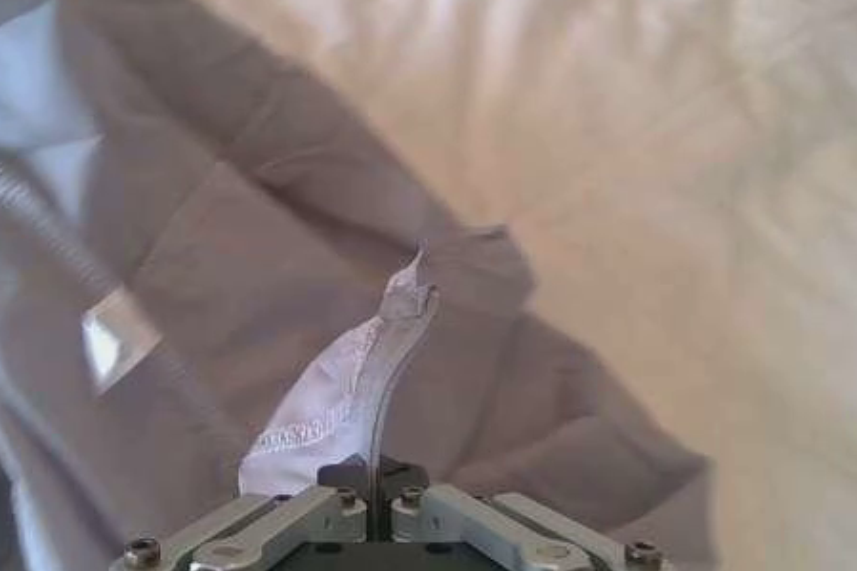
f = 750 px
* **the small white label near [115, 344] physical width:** 2.5cm
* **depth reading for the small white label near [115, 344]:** 27.4cm
